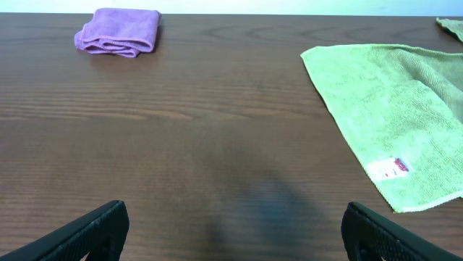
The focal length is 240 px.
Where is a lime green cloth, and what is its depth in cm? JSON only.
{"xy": [389, 85], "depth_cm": 36.9}
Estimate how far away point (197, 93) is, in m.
0.348
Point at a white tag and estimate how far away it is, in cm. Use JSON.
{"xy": [389, 169], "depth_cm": 26.2}
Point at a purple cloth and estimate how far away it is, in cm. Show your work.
Pixel: (118, 33)
Opposite edges: (81, 29), (156, 34)
Apparent size = √((156 − 81)² + (34 − 29)²) = 75 px
Real size ≈ 12.7 cm
Distance from the camera = focal length × real size ÷ apparent size = 240 × 12.7 ÷ 75 = 40.6 cm
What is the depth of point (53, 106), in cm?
32.3
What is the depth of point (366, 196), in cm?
24.0
